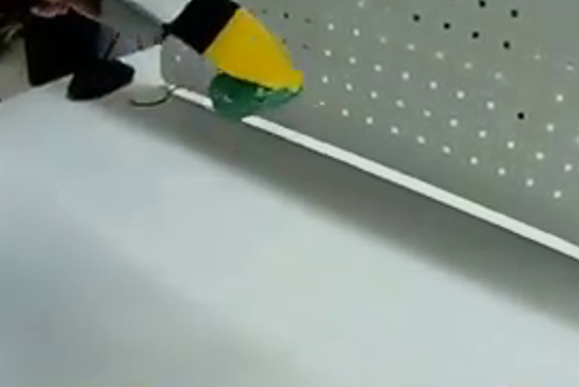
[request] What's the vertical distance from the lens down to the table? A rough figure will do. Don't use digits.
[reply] Two hundred twenty millimetres
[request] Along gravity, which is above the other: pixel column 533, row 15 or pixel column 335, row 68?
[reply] Pixel column 533, row 15
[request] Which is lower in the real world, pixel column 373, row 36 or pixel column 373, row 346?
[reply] Pixel column 373, row 346
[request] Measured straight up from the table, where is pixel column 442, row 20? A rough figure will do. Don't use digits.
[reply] One hundred fifty-seven millimetres
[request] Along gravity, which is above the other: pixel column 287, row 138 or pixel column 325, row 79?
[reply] Pixel column 325, row 79
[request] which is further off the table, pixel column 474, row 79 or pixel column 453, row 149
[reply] Pixel column 474, row 79
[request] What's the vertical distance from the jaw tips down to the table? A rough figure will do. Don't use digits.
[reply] One hundred five millimetres
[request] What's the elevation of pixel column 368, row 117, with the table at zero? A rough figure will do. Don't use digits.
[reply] Fifty-three millimetres
